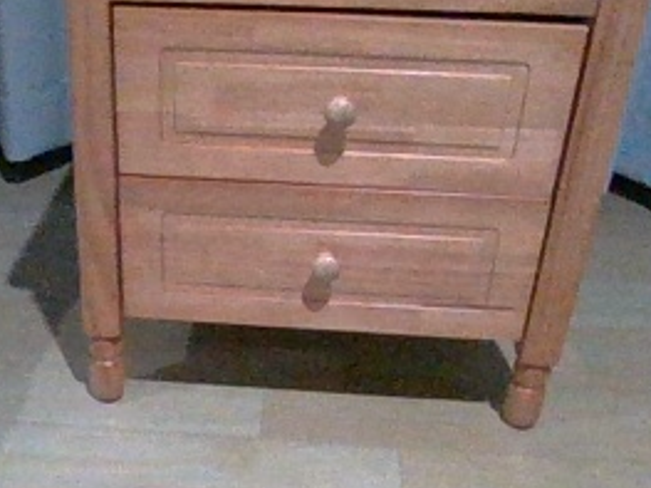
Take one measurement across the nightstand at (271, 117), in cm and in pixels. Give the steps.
Physical size ≈ 41.5 cm
Opposite edges: (75, 104), (614, 140)
Size in the image = √((614 - 75)² + (140 - 104)²) = 540 px
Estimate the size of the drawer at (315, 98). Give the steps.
Physical size ≈ 34.7 cm
Opposite edges: (118, 88), (568, 113)
Size in the image = √((568 - 118)² + (113 - 88)²) = 451 px
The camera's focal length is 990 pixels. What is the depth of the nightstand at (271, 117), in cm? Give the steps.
Distance = focal length × physical size / size in the image = 990 × 41.5 / 540 = 76.1 cm
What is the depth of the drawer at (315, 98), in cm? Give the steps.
Distance = focal length × physical size / size in the image = 990 × 34.7 / 451 = 76.2 cm
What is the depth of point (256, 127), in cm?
78.2
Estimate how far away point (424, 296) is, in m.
0.840
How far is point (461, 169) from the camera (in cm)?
78.3
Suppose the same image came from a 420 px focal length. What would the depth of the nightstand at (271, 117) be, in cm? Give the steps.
Distance = focal length × physical size / size in the image = 420 × 41.5 / 540 = 32.3 cm
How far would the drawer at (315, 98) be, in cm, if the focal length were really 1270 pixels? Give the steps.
Distance = focal length × physical size / size in the image = 1270 × 34.7 / 451 = 97.7 cm
